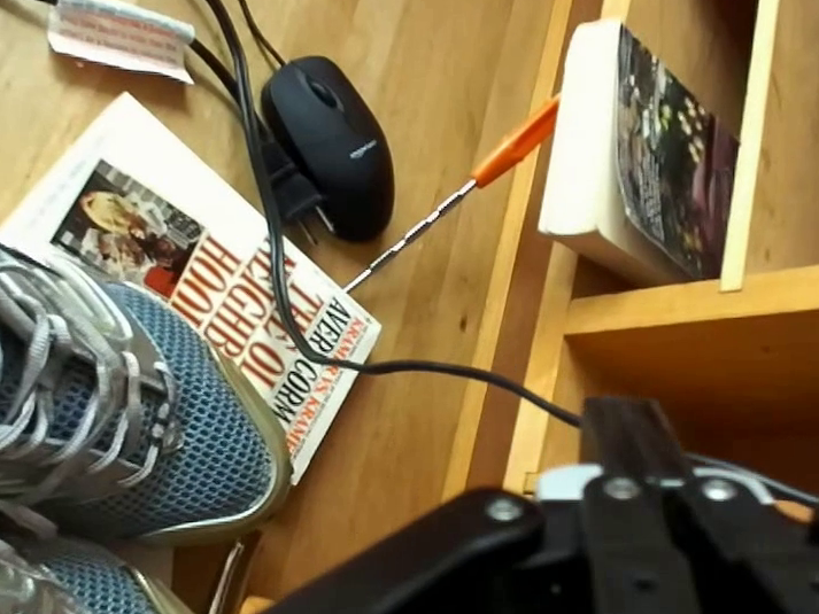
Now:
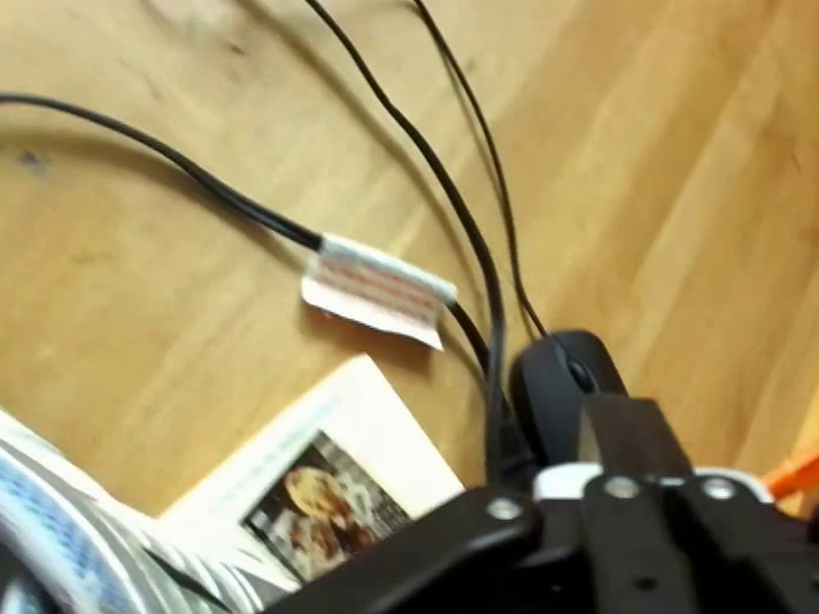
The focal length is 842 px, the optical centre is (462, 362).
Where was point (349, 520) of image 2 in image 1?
[147, 232]
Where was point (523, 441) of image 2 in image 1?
[284, 155]
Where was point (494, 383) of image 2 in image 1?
[247, 110]
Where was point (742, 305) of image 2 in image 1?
[458, 26]
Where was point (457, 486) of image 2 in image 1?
[236, 197]
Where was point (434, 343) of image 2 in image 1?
[185, 79]
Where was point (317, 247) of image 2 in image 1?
[54, 0]
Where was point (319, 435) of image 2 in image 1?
[102, 163]
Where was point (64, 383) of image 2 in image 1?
out of view
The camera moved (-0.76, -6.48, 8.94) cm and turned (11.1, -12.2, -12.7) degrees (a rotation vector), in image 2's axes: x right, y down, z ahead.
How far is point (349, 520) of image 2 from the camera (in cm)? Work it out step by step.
Same point in image 1: (147, 232)
Lens distortion: small
Without the rotation = (147, 232) rotated by (-11.1, 12.2, 12.7) degrees = (357, 355)
Parallax in y = 355 - 520 = -165 px
Pixels from centre = 355 - 362 = -7 px
Depth = (focal length * move down - pixels from centre * move ahead) / parallax = (842 * (-6.48) - (-7) * 8.94) / (-165) = (-5456.16 - (-62.58)) / (-165) = -5393.58 / (-165) = 32.7 cm
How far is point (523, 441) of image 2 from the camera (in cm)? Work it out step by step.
Same point in image 1: (284, 155)
Lens distortion: small
Without the rotation = (284, 155) rotated by (-11.1, 12.2, 12.7) degrees = (497, 311)
Parallax in y = 311 - 441 = -130 px
Pixels from centre = 311 - 362 = -51 px
Depth = (focal length * move down - pixels from centre * move ahead) / parallax = (842 * (-6.48) - (-51) * 8.94) / (-130) = (-5456.16 - (-455.94)) / (-130) = -5000.22 / (-130) = 38.5 cm
